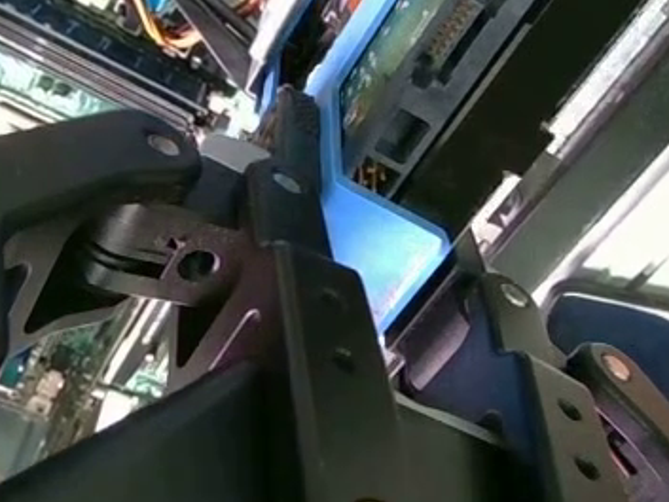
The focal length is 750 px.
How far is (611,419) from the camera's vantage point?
11.5 centimetres

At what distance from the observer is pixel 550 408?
0.094 metres

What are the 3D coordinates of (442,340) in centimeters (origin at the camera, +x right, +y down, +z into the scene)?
(1.8, 1.5, 12.5)

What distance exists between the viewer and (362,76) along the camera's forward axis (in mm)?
145

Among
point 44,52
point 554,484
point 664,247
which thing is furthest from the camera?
point 664,247

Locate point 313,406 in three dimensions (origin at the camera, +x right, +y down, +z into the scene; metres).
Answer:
(-0.002, 0.015, 0.073)

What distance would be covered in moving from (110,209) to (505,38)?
7.2cm

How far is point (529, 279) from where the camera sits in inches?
8.69

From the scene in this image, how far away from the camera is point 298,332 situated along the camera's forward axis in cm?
8.2

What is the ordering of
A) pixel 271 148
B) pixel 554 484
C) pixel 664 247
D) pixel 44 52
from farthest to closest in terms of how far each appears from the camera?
pixel 664 247 → pixel 44 52 → pixel 271 148 → pixel 554 484

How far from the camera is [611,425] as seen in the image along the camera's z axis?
11.5 cm

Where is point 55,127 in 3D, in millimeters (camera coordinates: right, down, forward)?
(-37, -16, 96)

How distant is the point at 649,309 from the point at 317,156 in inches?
14.23

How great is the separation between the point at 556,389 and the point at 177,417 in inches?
2.00

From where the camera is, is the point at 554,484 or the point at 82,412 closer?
the point at 554,484

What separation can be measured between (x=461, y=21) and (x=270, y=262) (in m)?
0.060

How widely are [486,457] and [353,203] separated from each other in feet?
0.164

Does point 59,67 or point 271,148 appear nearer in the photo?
point 271,148

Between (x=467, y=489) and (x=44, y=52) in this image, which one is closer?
(x=467, y=489)

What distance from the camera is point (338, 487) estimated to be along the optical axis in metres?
0.067

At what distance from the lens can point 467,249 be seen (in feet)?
0.453

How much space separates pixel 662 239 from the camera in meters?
0.426

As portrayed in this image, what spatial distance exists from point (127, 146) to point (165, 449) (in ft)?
0.153
